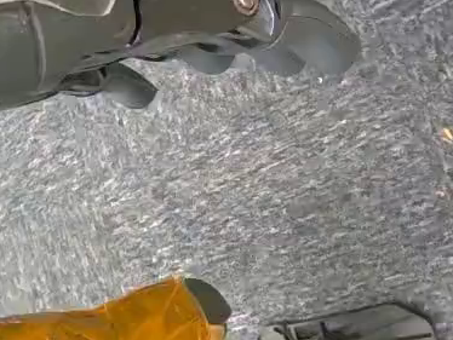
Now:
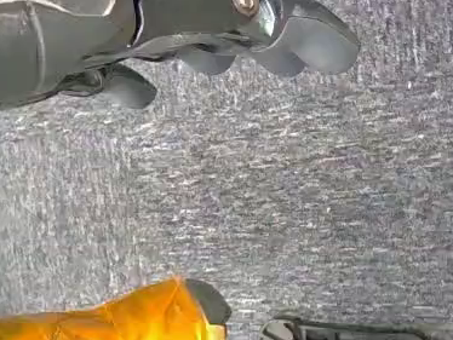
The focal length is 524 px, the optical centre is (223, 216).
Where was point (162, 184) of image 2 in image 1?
[136, 231]
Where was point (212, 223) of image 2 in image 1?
[187, 254]
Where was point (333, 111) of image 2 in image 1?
[264, 122]
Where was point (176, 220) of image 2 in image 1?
[155, 261]
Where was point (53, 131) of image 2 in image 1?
[30, 211]
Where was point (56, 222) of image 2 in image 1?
[50, 294]
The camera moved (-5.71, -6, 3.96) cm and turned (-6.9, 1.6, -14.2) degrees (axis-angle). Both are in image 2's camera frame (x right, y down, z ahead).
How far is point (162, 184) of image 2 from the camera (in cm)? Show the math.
In image 1: (136, 231)
Lens distortion: small
Without the rotation = (136, 231) rotated by (6.9, -1.6, 14.2) degrees = (127, 144)
Parallax in y = 144 - 184 = -40 px
Pixels from centre = 144 - 216 = -72 px
Depth = (focal length * move down - pixels from centre * move ahead) / parallax = (524 * (-6) - (-72) * 3.96) / (-40) = (-3144 - (-285.12)) / (-40) = -2858.88 / (-40) = 71.5 cm
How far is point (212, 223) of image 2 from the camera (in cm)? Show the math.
In image 1: (187, 254)
Lens distortion: small
Without the rotation = (187, 254) rotated by (6.9, -1.6, 14.2) degrees = (172, 180)
Parallax in y = 180 - 223 = -43 px
Pixels from centre = 180 - 216 = -36 px
Depth = (focal length * move down - pixels from centre * move ahead) / parallax = (524 * (-6) - (-36) * 3.96) / (-43) = (-3144 - (-142.56)) / (-43) = -3001.44 / (-43) = 69.8 cm
